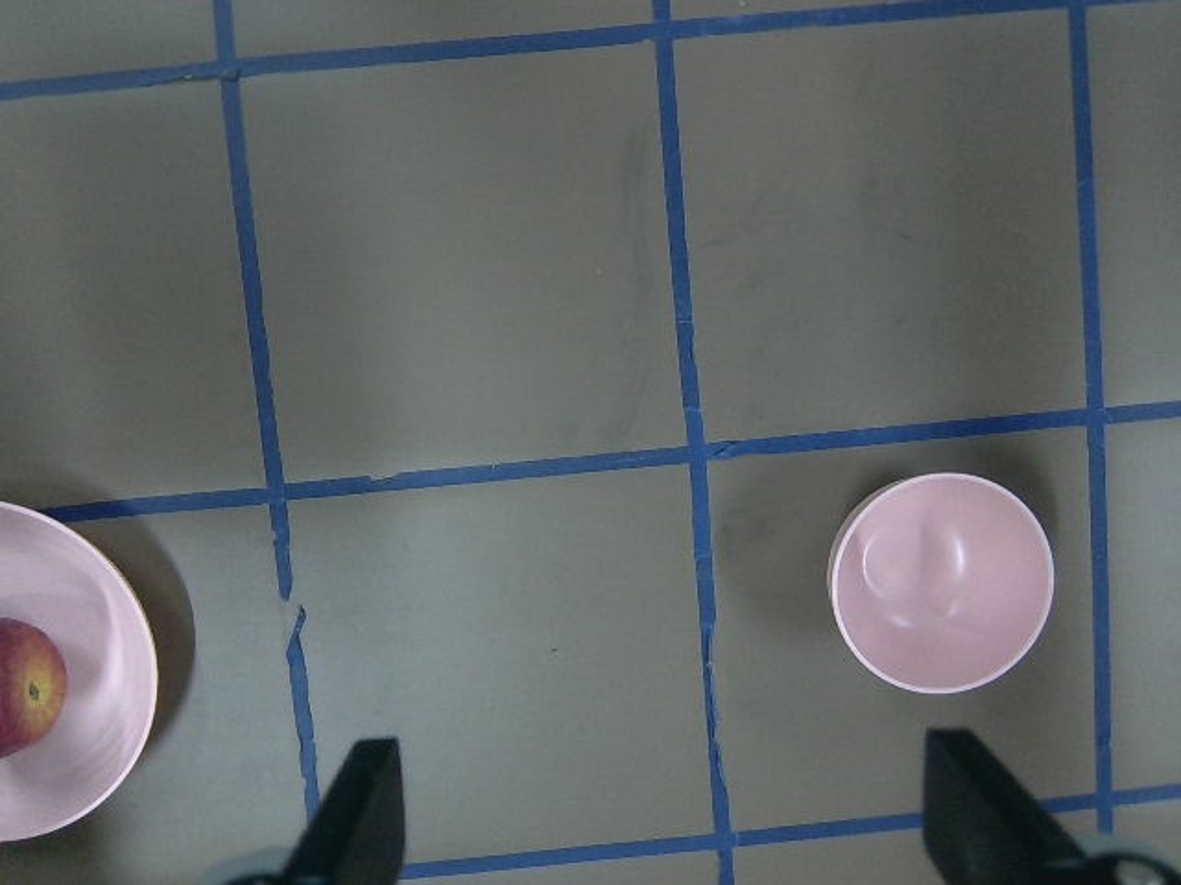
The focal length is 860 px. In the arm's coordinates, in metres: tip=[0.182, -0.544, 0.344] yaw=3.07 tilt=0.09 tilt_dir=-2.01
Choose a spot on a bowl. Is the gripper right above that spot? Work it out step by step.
Bowl: pixel (943, 583)
Spot straight below the gripper: (602, 531)
Gap right in the picture ≈ 0.201 m
Gap up in the picture ≈ -0.036 m
Picture right, in the arm's axes = (cos(yaw), sin(yaw)) = (cos(3.07), sin(3.07)) = (-0.997, 0.072)
Picture up, in the arm's axes = (-sin(yaw), cos(yaw)) = (-0.072, -0.997)
Move = gap right × picture right + gap up × picture up = 0.201 × (-0.997, 0.072) + (-0.036) × (-0.072, -0.997) = (-0.198, 0.050) m
Target = tip + move = (0.182, -0.544) + (-0.198, 0.050) = (-0.016, -0.494) m
Distance to move = √((-0.198)² + 0.050²) = 0.204 m
Lined up (within 0.02 m)? 0.204 ≥ 0.02, so no
